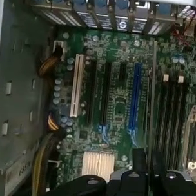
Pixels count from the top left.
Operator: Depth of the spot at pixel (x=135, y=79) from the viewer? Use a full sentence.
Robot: The camera sees the spot at pixel (x=135, y=79) at a depth of 348 millimeters.
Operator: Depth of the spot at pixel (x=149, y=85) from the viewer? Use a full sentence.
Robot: The camera sees the spot at pixel (x=149, y=85) at a depth of 349 millimeters.
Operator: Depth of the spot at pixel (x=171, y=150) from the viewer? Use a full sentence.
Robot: The camera sees the spot at pixel (x=171, y=150) at a depth of 358 millimeters.
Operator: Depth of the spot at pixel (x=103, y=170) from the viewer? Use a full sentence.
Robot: The camera sees the spot at pixel (x=103, y=170) at a depth of 366 millimeters.
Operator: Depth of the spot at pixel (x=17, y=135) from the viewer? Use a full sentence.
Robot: The camera sees the spot at pixel (x=17, y=135) at a depth of 285 millimeters.
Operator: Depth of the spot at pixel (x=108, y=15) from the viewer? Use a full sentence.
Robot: The camera sees the spot at pixel (x=108, y=15) at a depth of 256 millimeters.
